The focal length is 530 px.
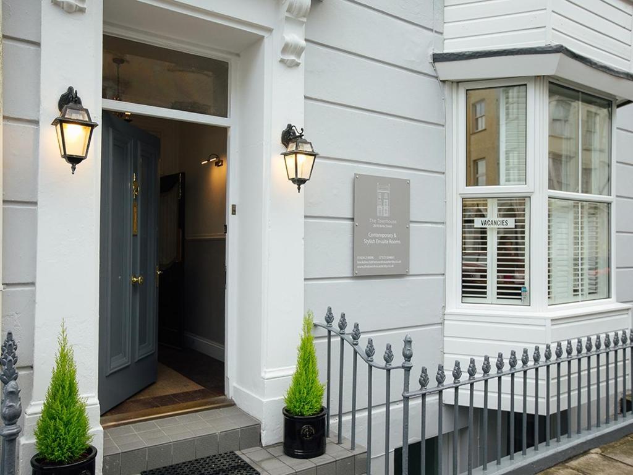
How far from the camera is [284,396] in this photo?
150 inches

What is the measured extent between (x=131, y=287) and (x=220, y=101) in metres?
1.70

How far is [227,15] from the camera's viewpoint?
12.1ft

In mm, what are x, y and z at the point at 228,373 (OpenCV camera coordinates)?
(-708, 1095, 4238)

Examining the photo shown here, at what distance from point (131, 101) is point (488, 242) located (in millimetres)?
3340

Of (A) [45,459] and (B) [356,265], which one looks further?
(B) [356,265]

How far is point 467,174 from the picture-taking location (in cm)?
500

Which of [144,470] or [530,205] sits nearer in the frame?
[144,470]

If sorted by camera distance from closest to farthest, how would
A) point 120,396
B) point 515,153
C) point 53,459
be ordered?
1. point 53,459
2. point 120,396
3. point 515,153

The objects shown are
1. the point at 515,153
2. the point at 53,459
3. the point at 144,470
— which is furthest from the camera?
the point at 515,153

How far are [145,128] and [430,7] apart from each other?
398 cm

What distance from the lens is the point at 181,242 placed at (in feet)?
22.4

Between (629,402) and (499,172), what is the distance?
315 cm

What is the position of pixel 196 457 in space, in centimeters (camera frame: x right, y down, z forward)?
(-79, 146, 351)

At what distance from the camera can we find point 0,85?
116 inches

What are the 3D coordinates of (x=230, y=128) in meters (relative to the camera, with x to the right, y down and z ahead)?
(-0.69, -0.88, 4.25)

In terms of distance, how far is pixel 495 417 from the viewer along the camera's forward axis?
518cm

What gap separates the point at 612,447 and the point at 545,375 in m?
0.77

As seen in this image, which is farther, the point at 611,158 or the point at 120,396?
the point at 611,158

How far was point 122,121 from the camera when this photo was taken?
161 inches

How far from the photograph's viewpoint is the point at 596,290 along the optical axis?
17.9 feet

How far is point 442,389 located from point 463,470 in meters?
2.19

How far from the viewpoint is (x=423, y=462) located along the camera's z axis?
343cm
